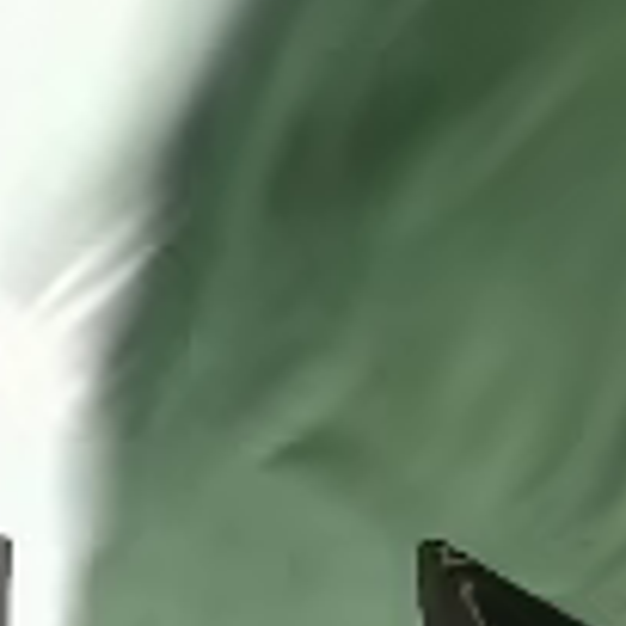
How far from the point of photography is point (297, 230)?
0.22 meters

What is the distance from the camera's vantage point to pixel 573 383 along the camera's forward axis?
0.30 m

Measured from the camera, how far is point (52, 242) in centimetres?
19.6

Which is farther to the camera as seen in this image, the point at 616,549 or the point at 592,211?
the point at 616,549

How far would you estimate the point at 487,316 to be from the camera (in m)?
0.27

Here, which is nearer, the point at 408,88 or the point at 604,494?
the point at 408,88

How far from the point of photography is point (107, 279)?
206mm

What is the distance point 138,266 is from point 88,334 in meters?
0.01

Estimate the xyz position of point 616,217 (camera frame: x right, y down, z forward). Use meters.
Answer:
(0.054, -0.017, 0.269)

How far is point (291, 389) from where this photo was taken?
245 millimetres

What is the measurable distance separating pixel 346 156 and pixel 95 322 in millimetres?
45

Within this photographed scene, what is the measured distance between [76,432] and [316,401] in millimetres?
47

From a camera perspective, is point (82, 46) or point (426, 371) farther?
point (426, 371)

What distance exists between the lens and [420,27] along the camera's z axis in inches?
8.37

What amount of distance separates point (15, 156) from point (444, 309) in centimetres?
9.6

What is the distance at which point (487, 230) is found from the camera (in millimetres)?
250

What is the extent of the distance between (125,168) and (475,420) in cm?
11.1

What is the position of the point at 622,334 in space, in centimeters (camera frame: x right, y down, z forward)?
(6.1, 0.4, 29.5)

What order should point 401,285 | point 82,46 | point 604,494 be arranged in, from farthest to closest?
point 604,494, point 401,285, point 82,46

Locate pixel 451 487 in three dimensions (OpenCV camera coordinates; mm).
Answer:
(27, 35, 293)

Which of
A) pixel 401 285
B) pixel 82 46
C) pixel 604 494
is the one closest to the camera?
pixel 82 46

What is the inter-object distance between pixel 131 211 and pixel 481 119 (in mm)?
62

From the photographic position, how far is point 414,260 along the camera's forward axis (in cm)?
24.3
